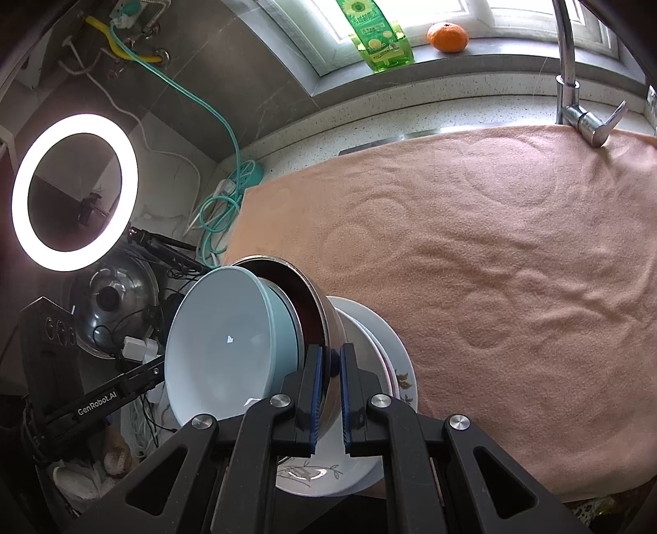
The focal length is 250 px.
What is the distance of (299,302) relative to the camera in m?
0.152

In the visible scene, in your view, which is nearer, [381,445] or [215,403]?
[381,445]

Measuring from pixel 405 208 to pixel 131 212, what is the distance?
0.448 meters

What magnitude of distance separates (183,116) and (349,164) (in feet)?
1.541

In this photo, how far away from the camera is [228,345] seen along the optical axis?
16.1 cm

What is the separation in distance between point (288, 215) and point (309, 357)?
0.296 metres

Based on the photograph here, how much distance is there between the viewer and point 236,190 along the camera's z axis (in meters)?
0.506

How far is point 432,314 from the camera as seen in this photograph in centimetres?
21.9

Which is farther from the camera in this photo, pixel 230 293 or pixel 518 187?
pixel 518 187

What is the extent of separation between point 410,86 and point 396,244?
33.3 cm

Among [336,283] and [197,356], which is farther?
[336,283]

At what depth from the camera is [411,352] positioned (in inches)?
8.53

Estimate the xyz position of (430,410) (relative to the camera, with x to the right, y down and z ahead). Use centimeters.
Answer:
(8.6, 10.7, 18.8)

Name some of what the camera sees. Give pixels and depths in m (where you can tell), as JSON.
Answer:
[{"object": "blue bowl", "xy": [222, 341], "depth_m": 0.163}, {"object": "ring light", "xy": [74, 193]}, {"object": "plates", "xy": [394, 362], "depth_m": 0.196}, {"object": "towel", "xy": [493, 247], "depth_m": 0.201}, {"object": "faucet", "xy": [591, 123]}]

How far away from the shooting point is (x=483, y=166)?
0.231 meters

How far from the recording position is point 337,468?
0.579 feet

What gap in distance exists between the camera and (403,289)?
241mm

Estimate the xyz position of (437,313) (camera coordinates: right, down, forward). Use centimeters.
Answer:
(9.8, 2.5, 21.7)
